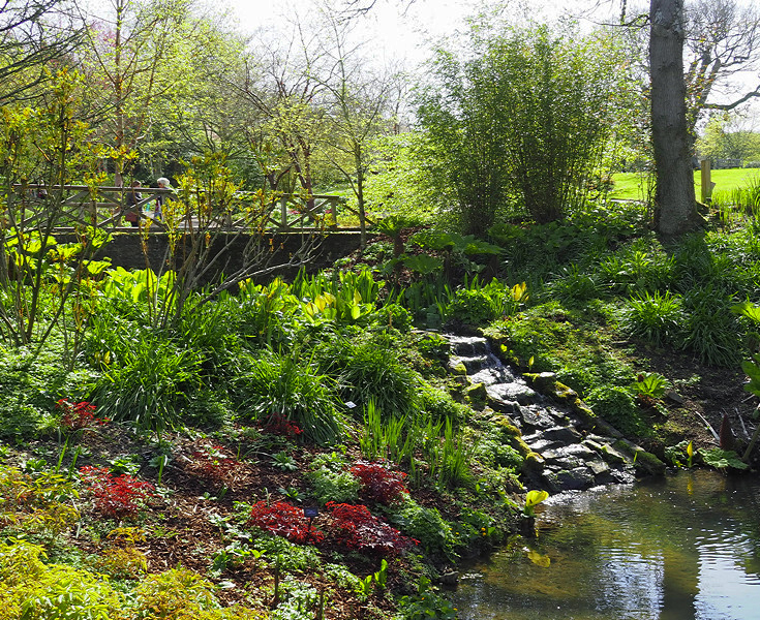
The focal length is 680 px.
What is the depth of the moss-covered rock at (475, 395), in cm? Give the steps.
Opposite edges: (478, 383), (478, 408)
Actual span ≈ 24.4 cm
Apparent span = 408 − 383 = 25 px
Depth = focal length × actual span ÷ apparent span = 680 × 24.4 ÷ 25 = 663.7 cm
